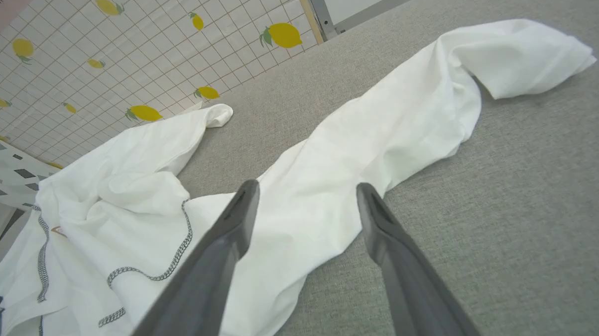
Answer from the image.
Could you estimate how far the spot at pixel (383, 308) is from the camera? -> about 13.3 cm
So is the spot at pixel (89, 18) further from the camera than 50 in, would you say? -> no
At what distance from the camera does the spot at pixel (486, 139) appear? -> about 16.1 cm
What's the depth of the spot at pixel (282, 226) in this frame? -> about 15.9 cm
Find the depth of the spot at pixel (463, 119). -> about 16.5 cm
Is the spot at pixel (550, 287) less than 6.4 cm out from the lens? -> no
